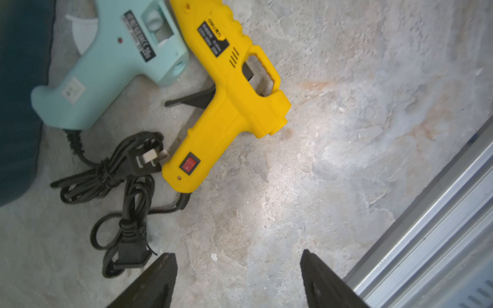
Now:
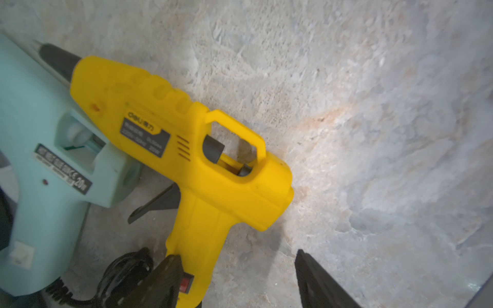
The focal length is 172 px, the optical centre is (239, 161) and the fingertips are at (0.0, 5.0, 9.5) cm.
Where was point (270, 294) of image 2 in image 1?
[240, 210]
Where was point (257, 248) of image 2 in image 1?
[244, 167]
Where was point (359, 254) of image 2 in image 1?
[311, 194]
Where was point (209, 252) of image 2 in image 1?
[216, 146]
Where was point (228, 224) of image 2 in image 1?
[239, 127]
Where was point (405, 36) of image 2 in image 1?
[372, 53]
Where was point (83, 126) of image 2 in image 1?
[161, 16]
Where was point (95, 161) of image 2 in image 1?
[160, 44]
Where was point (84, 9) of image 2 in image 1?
out of view
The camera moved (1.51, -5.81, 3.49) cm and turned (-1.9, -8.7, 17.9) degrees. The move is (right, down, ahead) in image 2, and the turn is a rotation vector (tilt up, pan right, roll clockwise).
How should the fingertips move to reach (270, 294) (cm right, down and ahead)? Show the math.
Match in image 1: (240, 210)
Lens distortion: small
Corrected for the turn = (240, 210) rotated by (1.9, 8.7, -17.9) degrees = (280, 198)
Shift in y = 198 − 294 = -96 px
Pixels from centre = 198 − 161 = 37 px
Depth = (focal length × move down − pixels from centre × move ahead) / shift = (172 × (-5.81) − 37 × 3.49) / (-96) = (-999.32 − 129.13) / (-96) = -1128.45 / (-96) = 11.8 cm
Right of the camera ≈ 2.1 cm
Down from the camera ≈ 8.5 cm
Offset = (right, down, depth) − fingertips = (2.1, 8.5, 11.8) − (0.0, 5.0, 9.5) = (2.1, 3.5, 2.3) cm
If I closed now, would that point be between the fingertips? no
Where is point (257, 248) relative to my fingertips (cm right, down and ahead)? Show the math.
Match in image 1: (244, 167)
Lens distortion: small
Corrected for the turn = (244, 167) rotated by (1.9, 8.7, -17.9) degrees = (271, 155)
Shift in y = 155 − 248 = -93 px
Pixels from centre = 155 − 161 = -6 px
Depth = (focal length × move down − pixels from centre × move ahead) / shift = (172 × (-5.81) − (-6) × 3.49) / (-93) = (-999.32 − (-20.94)) / (-93) = -978.38 / (-93) = 10.5 cm
Right of the camera ≈ 1.1 cm
Down from the camera ≈ 4.9 cm
Offset = (right, down, depth) − fingertips = (1.1, 4.9, 10.5) − (0.0, 5.0, 9.5) = (1.1, -0.1, 1.0) cm
If I closed now, would that point be between the fingertips? maybe
